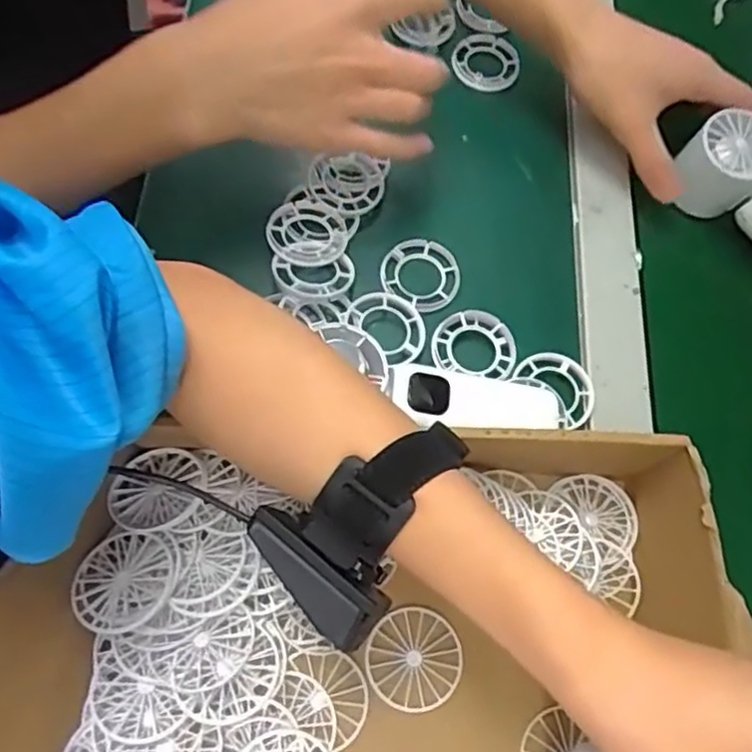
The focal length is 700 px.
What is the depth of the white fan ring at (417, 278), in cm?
46.1
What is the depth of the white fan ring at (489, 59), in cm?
54.1
